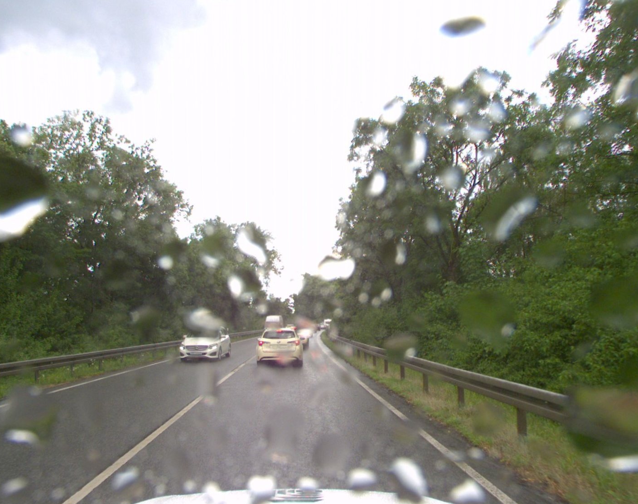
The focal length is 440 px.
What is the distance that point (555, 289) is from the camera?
9.10m

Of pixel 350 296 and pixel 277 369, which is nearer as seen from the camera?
pixel 277 369

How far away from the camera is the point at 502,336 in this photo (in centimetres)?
1033

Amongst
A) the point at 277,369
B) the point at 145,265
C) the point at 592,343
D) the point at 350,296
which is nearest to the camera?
the point at 592,343

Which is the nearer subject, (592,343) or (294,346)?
(592,343)

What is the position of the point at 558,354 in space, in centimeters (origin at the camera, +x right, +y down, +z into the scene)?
(460, 200, 879)

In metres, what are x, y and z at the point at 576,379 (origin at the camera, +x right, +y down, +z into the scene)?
(3.71, 1.87, 6.57)

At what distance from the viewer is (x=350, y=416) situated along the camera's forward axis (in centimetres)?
706

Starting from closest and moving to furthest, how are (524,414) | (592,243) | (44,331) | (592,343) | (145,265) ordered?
1. (524,414)
2. (592,343)
3. (592,243)
4. (44,331)
5. (145,265)

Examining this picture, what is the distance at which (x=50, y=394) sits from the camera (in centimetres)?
927

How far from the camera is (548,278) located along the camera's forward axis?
32.3 feet

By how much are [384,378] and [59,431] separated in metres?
7.85

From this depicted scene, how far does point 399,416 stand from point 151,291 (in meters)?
27.3

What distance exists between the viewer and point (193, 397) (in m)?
8.91

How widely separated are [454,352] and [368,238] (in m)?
8.42

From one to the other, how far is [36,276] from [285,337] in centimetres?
1077

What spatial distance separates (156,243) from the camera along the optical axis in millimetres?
26979

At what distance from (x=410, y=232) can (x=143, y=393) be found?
1163cm

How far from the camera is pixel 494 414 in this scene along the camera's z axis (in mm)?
6707

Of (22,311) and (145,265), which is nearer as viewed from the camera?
(22,311)

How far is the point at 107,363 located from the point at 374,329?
1232 centimetres

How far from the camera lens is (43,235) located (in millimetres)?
17379

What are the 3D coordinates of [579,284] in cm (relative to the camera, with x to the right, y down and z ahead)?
(470, 65, 851)
